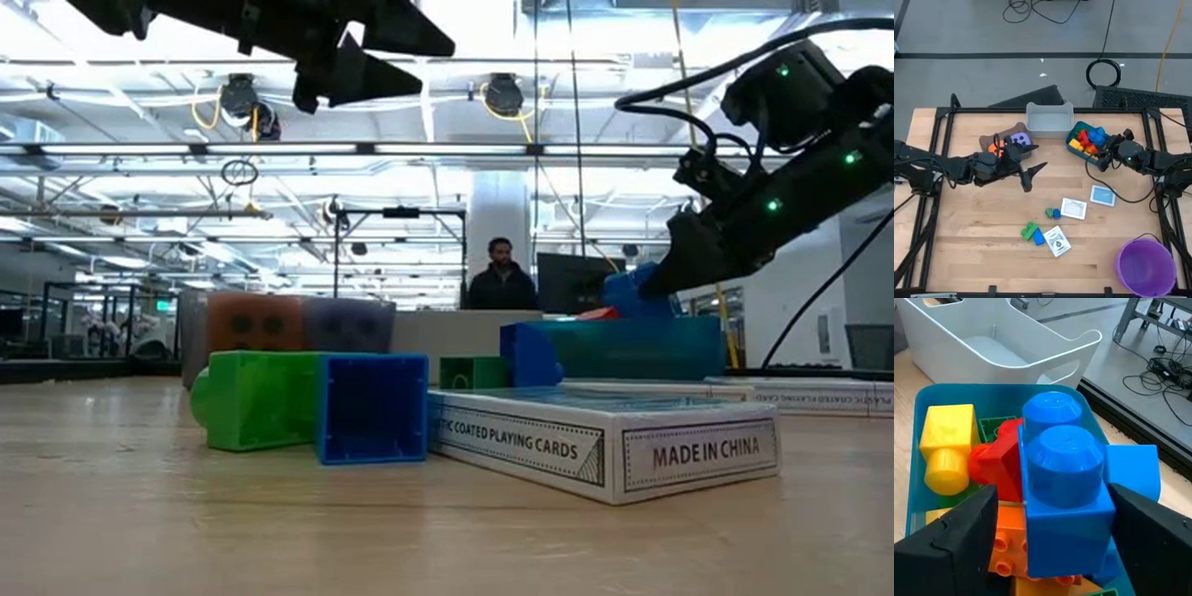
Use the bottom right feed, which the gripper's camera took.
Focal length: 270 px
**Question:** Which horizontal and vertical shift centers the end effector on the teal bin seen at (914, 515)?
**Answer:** 2.7 inches to the left, 1.0 inches down.

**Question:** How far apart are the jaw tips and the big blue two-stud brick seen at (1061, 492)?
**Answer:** 0.9 inches.

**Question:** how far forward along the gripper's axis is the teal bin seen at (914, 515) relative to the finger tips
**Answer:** 0.8 inches.

